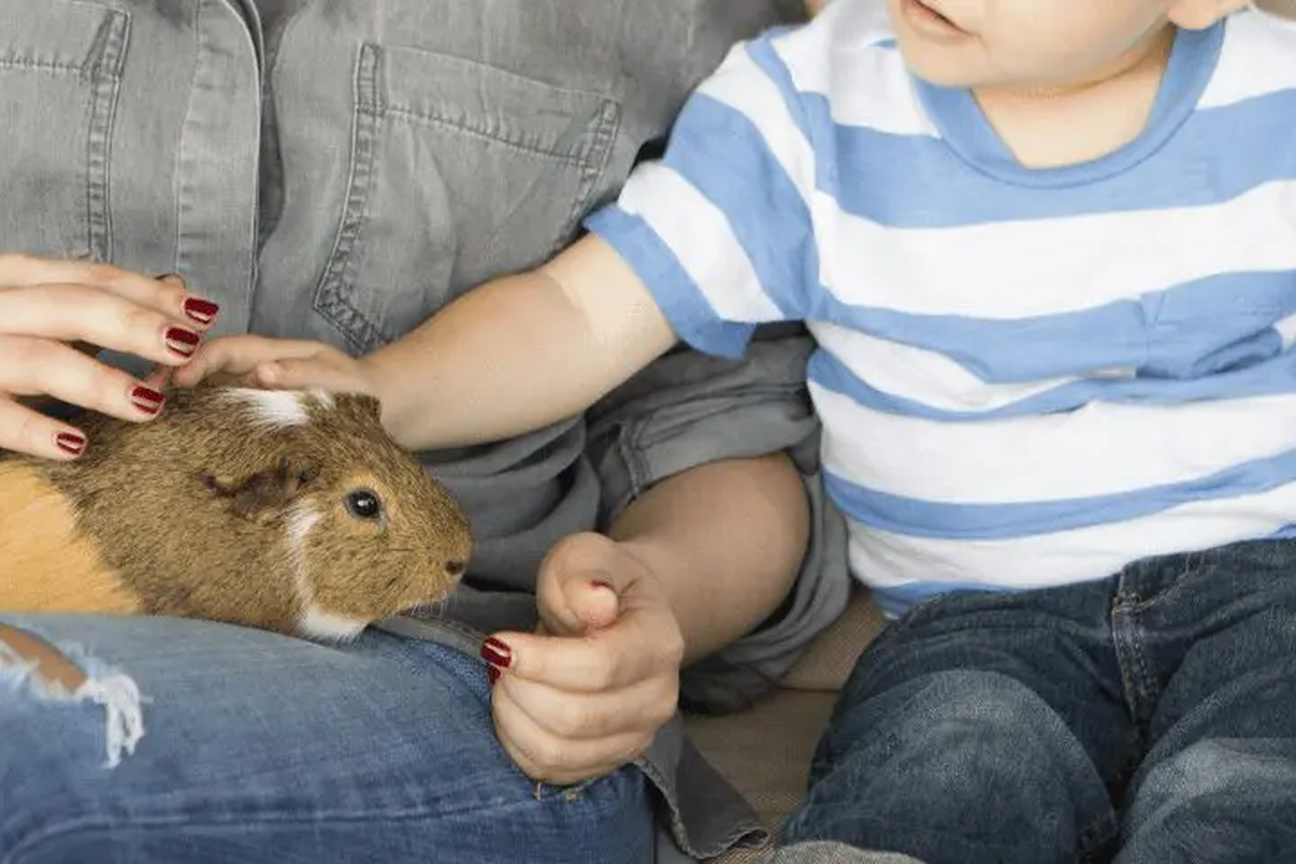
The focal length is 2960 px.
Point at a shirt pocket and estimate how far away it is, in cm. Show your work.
Position in the image: (454, 184)
Opposite edges: (321, 314), (562, 87)
Apparent span = √((562 - 321)² + (314 - 87)²) = 331 px
True span ≈ 13.0 cm
Distance from the camera = focal length × true span / apparent span = 2960 × 13.0 / 331 = 116.3 cm
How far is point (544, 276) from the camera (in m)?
1.176
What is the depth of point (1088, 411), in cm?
114.4
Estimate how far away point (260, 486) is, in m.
0.986
